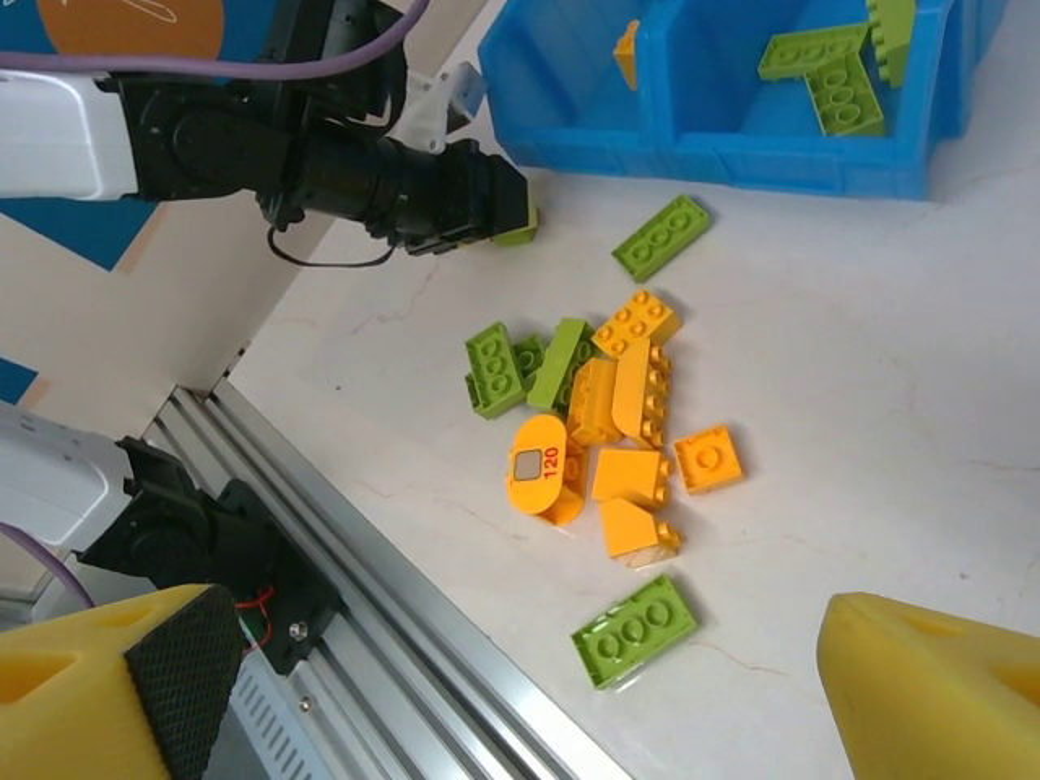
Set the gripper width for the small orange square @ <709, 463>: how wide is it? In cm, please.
Approx. 3.1 centimetres.
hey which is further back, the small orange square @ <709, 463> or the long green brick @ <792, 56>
The long green brick.
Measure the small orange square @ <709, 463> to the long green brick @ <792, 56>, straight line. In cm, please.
Approx. 28.8 centimetres.
